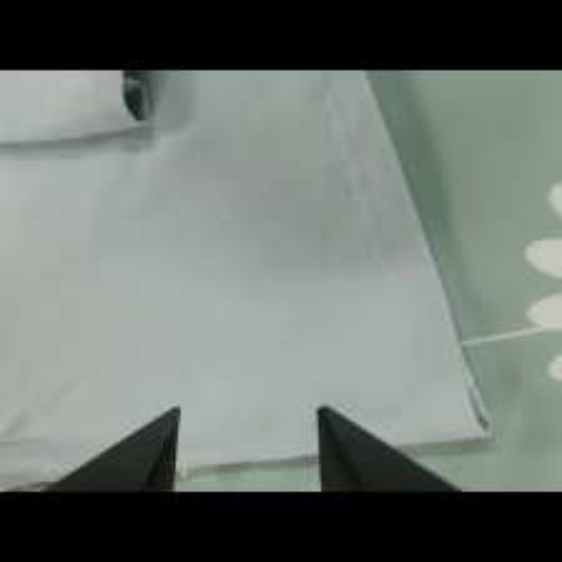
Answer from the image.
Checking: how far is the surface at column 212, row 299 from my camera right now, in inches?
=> ~11.5 inches
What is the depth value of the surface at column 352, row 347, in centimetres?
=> ~25.7 centimetres
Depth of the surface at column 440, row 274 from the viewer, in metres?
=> ~0.227 metres
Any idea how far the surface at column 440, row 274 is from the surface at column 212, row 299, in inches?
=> ~4.5 inches
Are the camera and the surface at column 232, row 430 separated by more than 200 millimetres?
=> Yes
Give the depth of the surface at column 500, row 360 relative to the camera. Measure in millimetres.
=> ~224 millimetres
